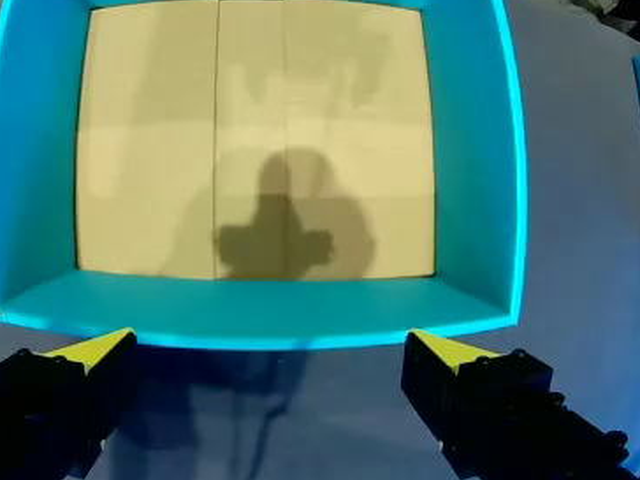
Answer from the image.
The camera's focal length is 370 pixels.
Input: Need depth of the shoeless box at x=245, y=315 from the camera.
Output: approx. 246mm
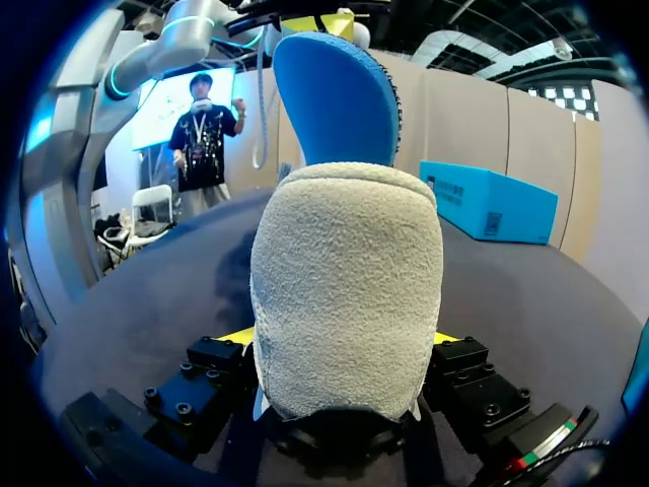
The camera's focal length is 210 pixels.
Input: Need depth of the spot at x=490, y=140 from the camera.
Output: approx. 1362mm
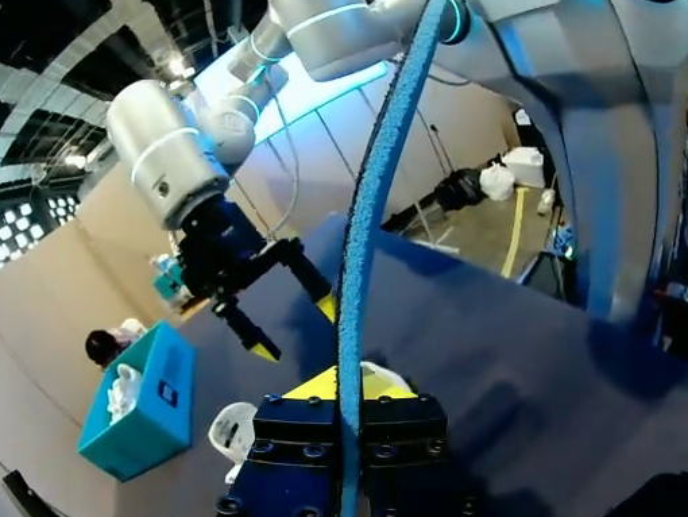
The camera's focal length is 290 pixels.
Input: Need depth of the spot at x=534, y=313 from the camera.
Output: approx. 328mm
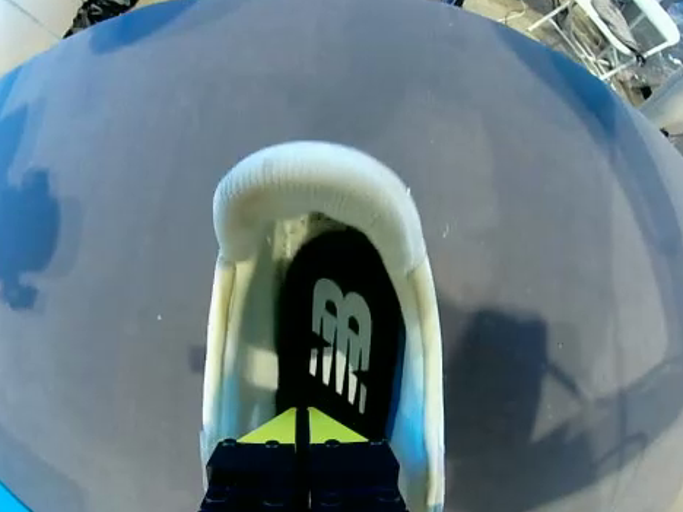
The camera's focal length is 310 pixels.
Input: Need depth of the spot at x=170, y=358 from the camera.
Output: approx. 165mm
